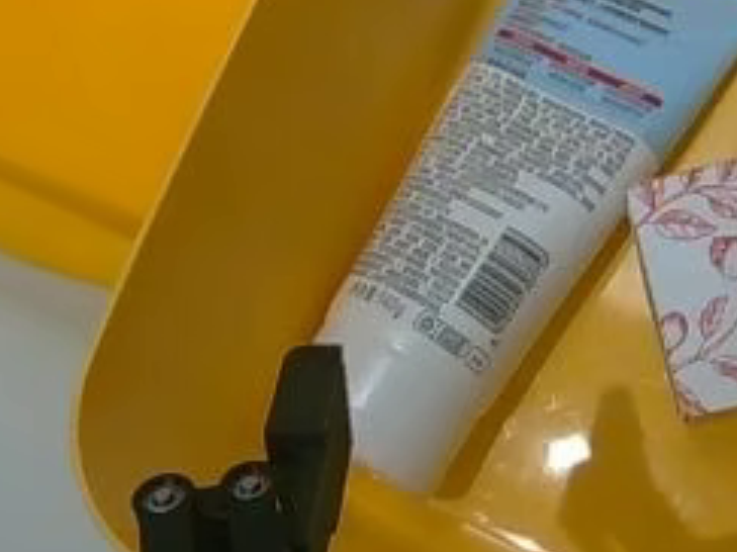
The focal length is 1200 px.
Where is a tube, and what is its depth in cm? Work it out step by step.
Position in the image: (617, 37)
Endpoints: (432, 127), (599, 248)
Size in the image = √((599 − 432)² + (248 − 127)²) = 206 px
Real size ≈ 6.0 cm
Depth = focal length × real size ÷ size in the image = 1200 × 6.0 ÷ 206 = 35.0 cm
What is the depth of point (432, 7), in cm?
33.0
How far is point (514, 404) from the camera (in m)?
0.335
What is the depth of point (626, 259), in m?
0.340
